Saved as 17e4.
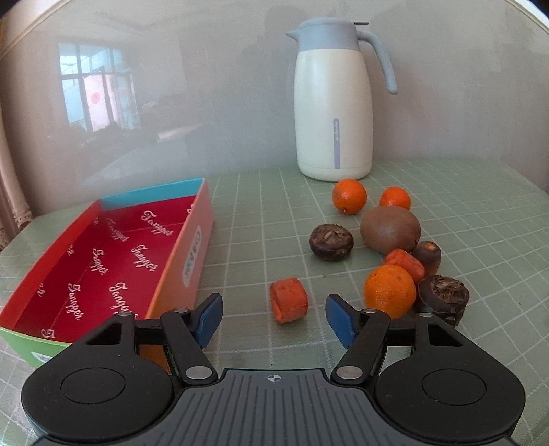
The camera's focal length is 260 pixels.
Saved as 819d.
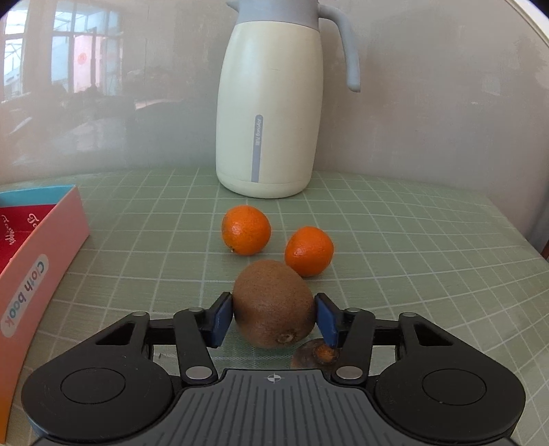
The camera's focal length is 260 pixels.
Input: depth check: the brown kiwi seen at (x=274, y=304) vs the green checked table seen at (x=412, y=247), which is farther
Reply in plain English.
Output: It would be the green checked table.
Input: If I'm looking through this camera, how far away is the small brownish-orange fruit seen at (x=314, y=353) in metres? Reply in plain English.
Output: That's 0.122m.
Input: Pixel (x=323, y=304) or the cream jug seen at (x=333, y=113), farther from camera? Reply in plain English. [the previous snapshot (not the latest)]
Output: The cream jug seen at (x=333, y=113) is deeper.
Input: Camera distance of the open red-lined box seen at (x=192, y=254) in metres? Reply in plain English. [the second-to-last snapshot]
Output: Its depth is about 0.211m.
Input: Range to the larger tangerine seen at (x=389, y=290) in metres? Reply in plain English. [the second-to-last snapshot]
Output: About 0.153m.
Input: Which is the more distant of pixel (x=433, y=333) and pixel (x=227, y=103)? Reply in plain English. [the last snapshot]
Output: Pixel (x=227, y=103) is deeper.
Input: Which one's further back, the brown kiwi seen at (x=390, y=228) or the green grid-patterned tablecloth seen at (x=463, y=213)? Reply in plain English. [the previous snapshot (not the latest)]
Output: The green grid-patterned tablecloth is deeper.
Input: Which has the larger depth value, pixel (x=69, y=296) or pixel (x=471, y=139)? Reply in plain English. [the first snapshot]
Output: My answer is pixel (x=471, y=139).
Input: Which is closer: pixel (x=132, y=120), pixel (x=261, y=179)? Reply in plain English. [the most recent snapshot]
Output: Pretty sure it's pixel (x=261, y=179).
